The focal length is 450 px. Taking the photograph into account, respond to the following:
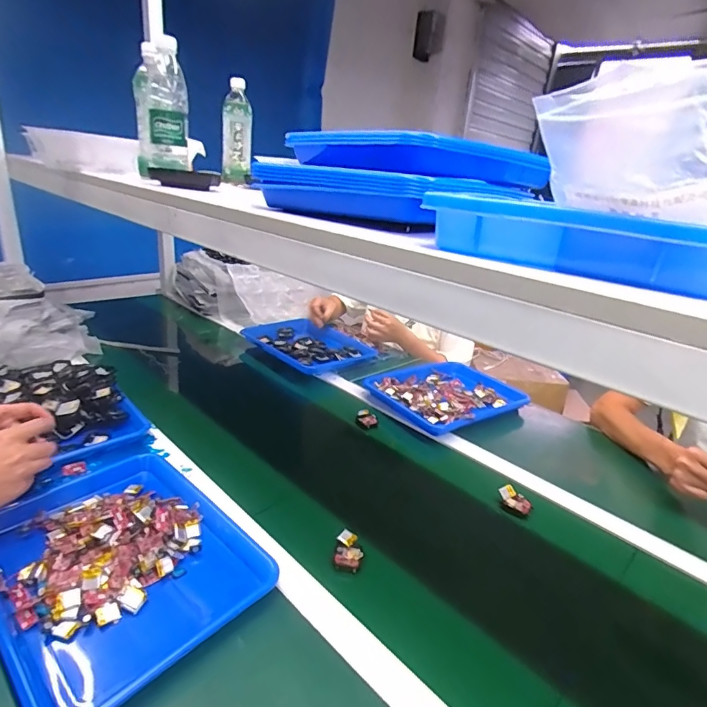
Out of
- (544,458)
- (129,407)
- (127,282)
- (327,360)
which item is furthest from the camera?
(127,282)

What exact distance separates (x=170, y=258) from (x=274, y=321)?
1.520 feet

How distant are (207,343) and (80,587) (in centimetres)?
99.9

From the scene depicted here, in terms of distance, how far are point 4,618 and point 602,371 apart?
604 millimetres

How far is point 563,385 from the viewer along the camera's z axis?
2.27 m

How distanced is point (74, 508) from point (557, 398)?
2.15 m

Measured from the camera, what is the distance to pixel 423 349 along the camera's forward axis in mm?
1269

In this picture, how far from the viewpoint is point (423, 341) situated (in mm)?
1295

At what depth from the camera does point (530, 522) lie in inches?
27.61

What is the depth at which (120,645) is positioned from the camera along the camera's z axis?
0.46 metres

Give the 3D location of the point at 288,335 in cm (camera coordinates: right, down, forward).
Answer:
(-18.4, -5.2, 126.4)

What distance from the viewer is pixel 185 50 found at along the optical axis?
2.510 ft

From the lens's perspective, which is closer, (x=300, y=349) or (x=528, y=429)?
(x=528, y=429)

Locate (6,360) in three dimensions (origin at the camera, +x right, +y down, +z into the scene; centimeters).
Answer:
(-71.1, 1.5, 91.9)

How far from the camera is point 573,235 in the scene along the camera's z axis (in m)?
0.31

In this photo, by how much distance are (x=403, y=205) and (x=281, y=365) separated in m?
0.75

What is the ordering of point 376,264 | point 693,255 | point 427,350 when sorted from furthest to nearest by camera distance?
point 427,350
point 376,264
point 693,255

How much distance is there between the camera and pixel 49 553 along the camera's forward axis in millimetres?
522

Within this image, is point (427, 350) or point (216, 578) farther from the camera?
point (427, 350)

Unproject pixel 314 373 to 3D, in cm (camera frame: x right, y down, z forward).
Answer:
(-8.9, 4.7, 103.3)

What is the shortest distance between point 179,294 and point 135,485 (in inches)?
37.69

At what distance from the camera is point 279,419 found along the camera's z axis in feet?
5.62

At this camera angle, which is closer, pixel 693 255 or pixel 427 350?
pixel 693 255
